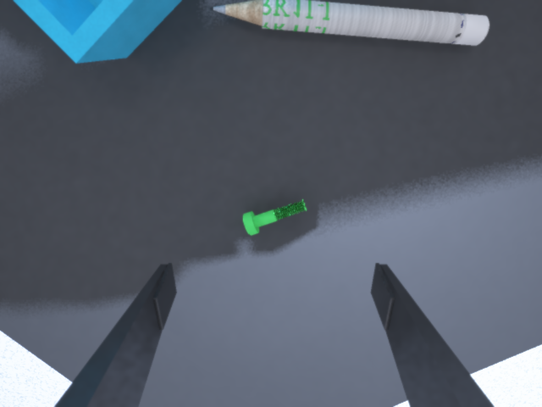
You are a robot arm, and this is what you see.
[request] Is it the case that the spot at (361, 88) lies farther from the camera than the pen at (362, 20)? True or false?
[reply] True.
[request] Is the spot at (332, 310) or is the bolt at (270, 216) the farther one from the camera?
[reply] Looks like the spot at (332, 310).
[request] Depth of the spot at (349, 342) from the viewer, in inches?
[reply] The camera is 9 in from the spot at (349, 342).
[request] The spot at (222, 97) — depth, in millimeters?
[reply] The depth is 150 mm.
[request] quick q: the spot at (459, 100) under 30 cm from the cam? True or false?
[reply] True.
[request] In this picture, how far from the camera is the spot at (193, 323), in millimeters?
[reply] The depth is 206 mm.
